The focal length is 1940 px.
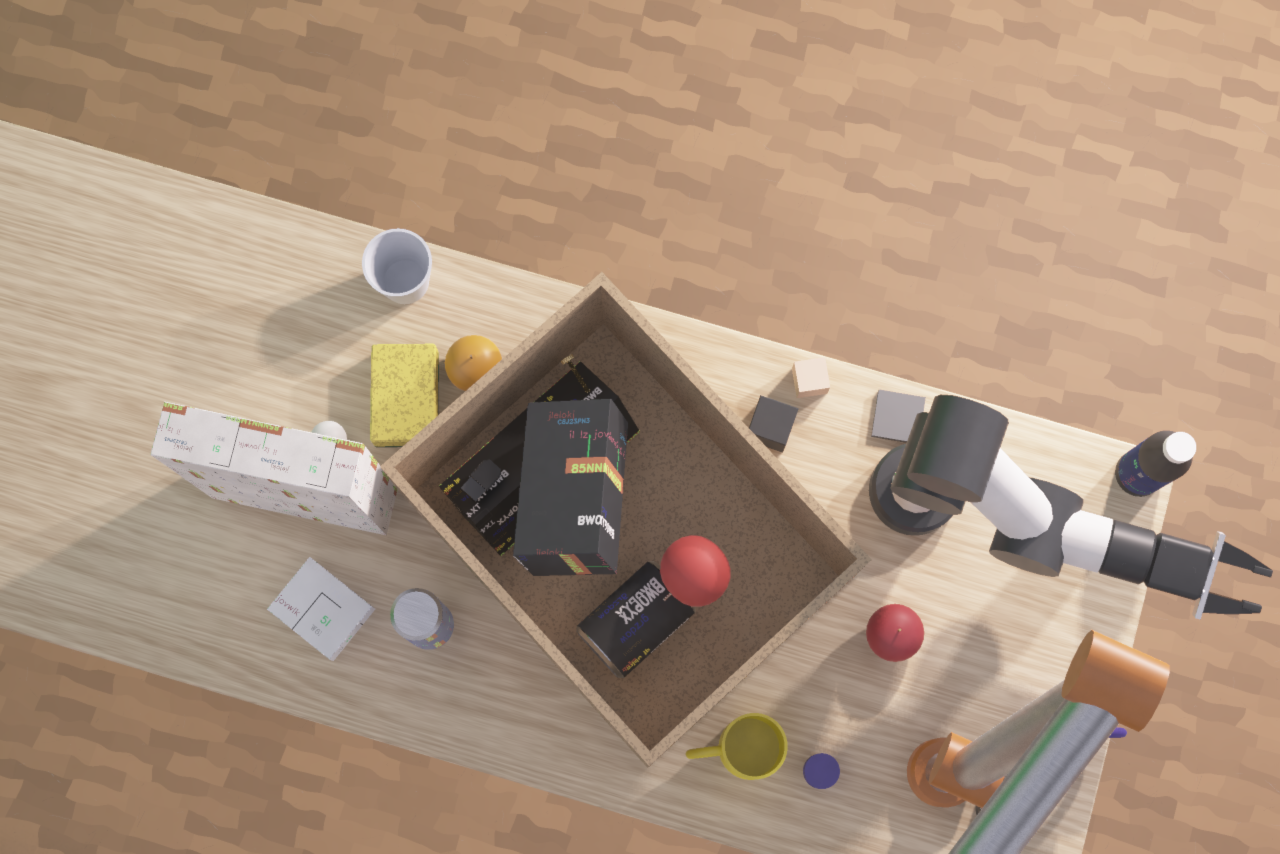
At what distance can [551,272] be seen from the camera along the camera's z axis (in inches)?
120.82

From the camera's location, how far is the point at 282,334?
214.4cm

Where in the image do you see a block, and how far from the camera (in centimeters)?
(773,422), 208.4 centimeters

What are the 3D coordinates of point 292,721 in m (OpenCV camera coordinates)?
(-0.526, 0.446, 2.937)

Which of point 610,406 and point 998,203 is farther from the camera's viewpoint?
point 998,203

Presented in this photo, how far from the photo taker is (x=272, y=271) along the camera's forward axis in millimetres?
2158

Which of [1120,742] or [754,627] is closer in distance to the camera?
[754,627]

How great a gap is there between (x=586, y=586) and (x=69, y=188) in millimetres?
733

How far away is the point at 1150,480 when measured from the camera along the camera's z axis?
2024 mm

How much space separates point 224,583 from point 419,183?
1150 millimetres

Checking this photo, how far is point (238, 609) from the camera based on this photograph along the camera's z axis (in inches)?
82.21

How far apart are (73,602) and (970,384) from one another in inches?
58.87

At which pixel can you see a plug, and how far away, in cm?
(481, 479), 201.0 cm

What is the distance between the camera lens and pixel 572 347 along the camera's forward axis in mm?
2122

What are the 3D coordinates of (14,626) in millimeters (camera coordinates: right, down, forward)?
(-672, 214, 2084)

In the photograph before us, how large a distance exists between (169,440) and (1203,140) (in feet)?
6.28

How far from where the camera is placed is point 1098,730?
55.57 inches

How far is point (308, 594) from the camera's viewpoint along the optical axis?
2063mm

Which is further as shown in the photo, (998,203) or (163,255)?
(998,203)
